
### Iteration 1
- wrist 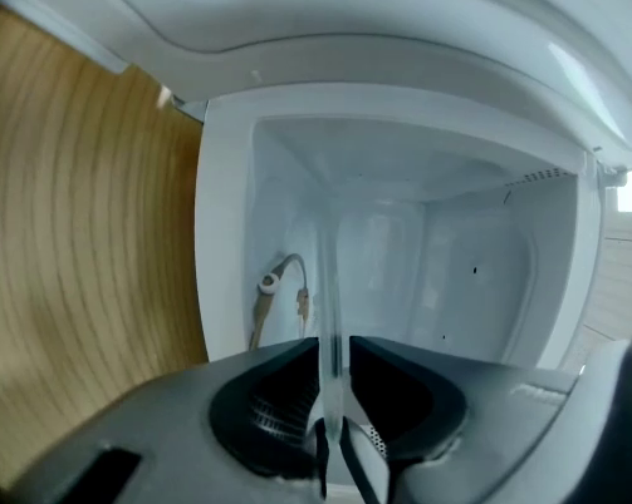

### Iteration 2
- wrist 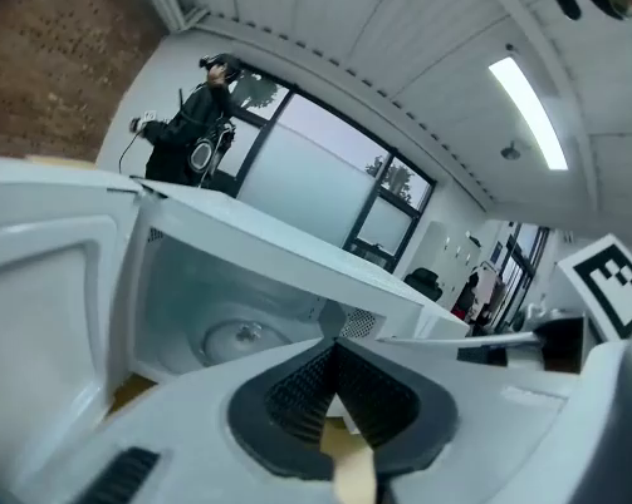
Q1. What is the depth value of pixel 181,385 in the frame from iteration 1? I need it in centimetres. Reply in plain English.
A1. Relative to the camera, pixel 181,385 in the frame from iteration 1 sits at a depth of 5.1cm.

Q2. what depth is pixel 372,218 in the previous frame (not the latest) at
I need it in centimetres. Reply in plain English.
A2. The picture puts pixel 372,218 in the previous frame (not the latest) at a depth of 24.8cm.

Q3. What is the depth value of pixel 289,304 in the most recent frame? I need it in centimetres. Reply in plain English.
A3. Pixel 289,304 in the most recent frame lies at roughly 43.5cm from the camera.

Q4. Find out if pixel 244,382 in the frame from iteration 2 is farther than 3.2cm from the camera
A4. yes

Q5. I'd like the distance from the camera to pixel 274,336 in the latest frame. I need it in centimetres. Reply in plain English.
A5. The distance between the lens and pixel 274,336 in the latest frame is 35.2cm.

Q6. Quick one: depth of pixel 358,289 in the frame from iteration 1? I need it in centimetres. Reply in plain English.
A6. Pixel 358,289 in the frame from iteration 1 lies at roughly 27.2cm from the camera.

